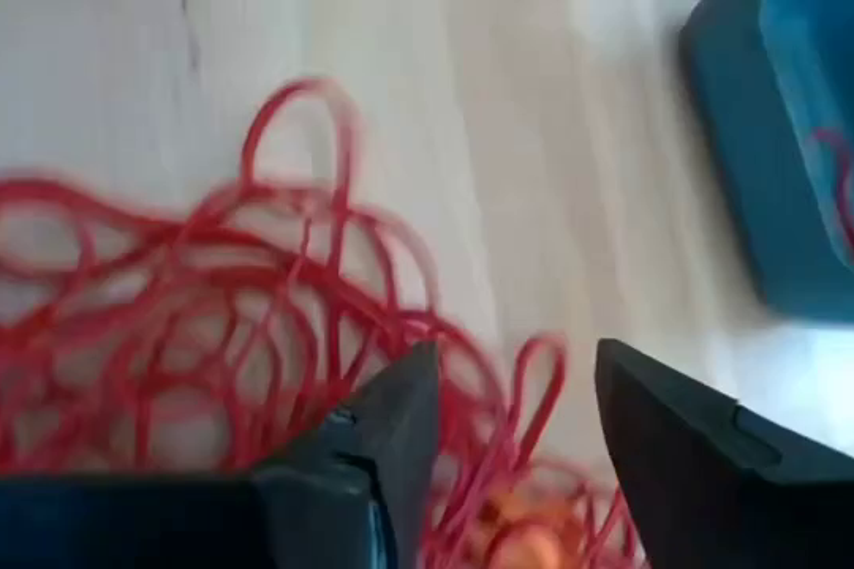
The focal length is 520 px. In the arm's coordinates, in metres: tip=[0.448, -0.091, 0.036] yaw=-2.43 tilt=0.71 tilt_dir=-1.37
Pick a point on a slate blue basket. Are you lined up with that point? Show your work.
Slate blue basket: at (808, 68)
Spot straight below the gripper: (442, 381)
Error right in the picture ≈ 0.170 m
Error up in the picture ≈ 0.144 m
Picture right, in the arm's axes = (cos(yaw), sin(yaw)) = (cos(-2.43), sin(-2.43)) = (-0.757, -0.653)
Picture up, in the arm's axes = (-sin(yaw), cos(yaw)) = (0.653, -0.757)
Move = error right · picture right + error up · picture up = 0.170 · (-0.757, -0.653) + 0.144 · (0.653, -0.757) = (-0.035, -0.220) m
Target = tip + move = (0.448, -0.091) + (-0.035, -0.220) = (0.413, -0.311) m
Length of the move = √((-0.035)² + (-0.220)²) = 0.223 m
Lined up (within 0.02 m)? 0.223 ≥ 0.02, so no
